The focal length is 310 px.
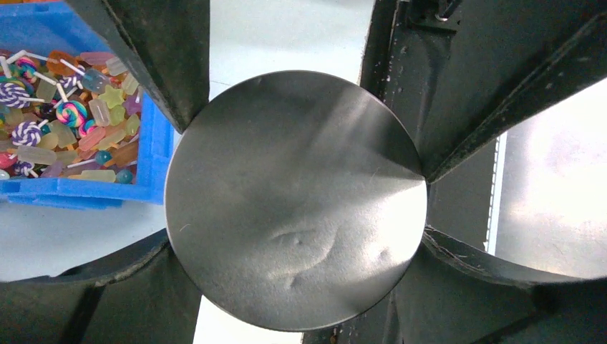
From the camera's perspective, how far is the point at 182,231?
0.296 feet

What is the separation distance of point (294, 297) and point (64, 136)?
31.7 cm

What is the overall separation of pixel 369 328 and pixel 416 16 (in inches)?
12.83

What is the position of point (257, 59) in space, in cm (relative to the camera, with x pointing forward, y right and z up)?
(34.3, -5.4, 12.6)

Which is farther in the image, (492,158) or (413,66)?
(413,66)

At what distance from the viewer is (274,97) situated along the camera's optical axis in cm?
10.2

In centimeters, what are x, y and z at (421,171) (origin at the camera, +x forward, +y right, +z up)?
(9.8, 3.7, 0.0)

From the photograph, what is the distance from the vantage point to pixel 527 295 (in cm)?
5.0

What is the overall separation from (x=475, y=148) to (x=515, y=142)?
283 millimetres

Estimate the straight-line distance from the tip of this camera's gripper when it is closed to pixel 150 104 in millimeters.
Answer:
204

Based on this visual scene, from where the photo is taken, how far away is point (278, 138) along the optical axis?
0.323 feet

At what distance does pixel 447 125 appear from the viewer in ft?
0.28

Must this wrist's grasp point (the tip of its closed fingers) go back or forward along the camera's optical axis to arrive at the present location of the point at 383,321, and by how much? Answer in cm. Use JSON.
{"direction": "forward", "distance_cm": 13.1}

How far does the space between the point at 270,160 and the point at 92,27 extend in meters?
0.05

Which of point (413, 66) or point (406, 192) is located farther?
point (413, 66)

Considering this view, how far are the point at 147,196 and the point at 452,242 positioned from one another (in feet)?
0.80

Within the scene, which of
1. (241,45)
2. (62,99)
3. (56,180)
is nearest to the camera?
(56,180)

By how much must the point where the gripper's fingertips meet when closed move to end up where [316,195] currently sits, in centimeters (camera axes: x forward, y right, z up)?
(-5.5, 0.6, 1.1)

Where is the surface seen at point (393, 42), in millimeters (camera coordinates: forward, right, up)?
(337, 96, 143)

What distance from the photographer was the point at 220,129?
99mm

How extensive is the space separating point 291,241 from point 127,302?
0.142ft

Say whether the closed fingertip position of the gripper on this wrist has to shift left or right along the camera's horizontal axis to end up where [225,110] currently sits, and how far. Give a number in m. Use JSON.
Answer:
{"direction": "left", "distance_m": 0.024}

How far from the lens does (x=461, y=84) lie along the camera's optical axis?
0.263ft

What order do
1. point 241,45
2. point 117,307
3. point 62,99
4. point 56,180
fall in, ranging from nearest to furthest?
point 117,307 → point 56,180 → point 62,99 → point 241,45

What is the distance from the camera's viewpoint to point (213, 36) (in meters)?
0.35

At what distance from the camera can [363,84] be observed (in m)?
0.34

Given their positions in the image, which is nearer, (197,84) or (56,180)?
(197,84)
